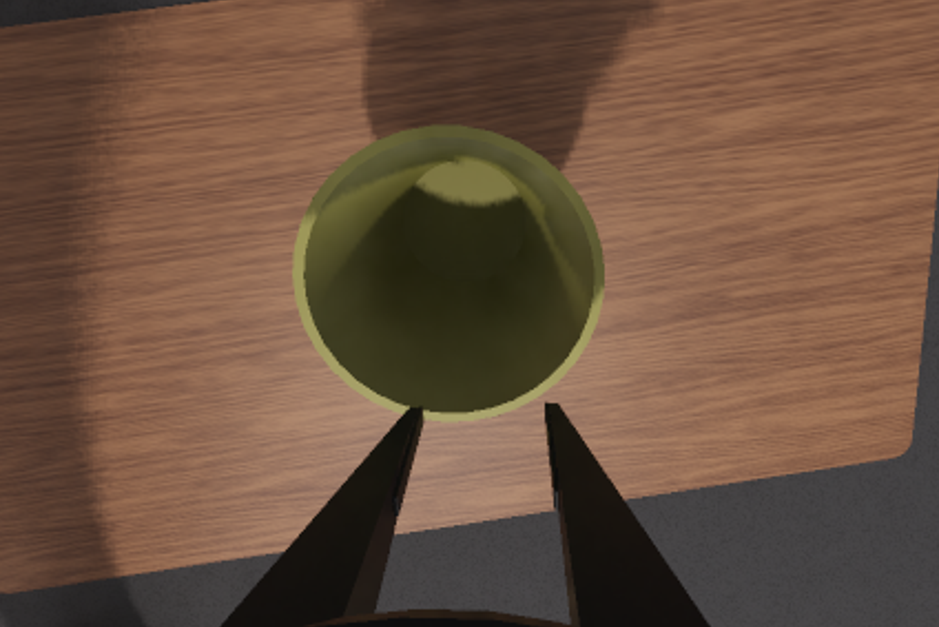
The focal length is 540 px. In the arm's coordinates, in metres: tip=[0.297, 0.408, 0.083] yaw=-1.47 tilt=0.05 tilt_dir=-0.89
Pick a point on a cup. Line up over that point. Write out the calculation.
Cup: at (448, 273)
Where the gripper would land: (485, 308)
Offset right in the picture ~ -0.016 m
Offset up in the picture ~ 0.007 m
Picture right, in the arm's axes = (cos(yaw), sin(yaw)) = (cos(-1.47), sin(-1.47)) = (0.101, -0.995)
Picture up, in the arm's axes = (-sin(yaw), cos(yaw)) = (0.995, 0.101)
Move = offset right * picture right + offset up * picture up = -0.016 * (0.101, -0.995) + 0.007 * (0.995, 0.101) = (0.005, 0.017) m
Target = tip + move = (0.297, 0.408) + (0.005, 0.017) = (0.302, 0.425) m
Length of the move = sqrt(0.005**2 + 0.017**2) = 0.018 m
Lined up to begin with (within 0.02 m)? 0.018 < 0.02, so yes
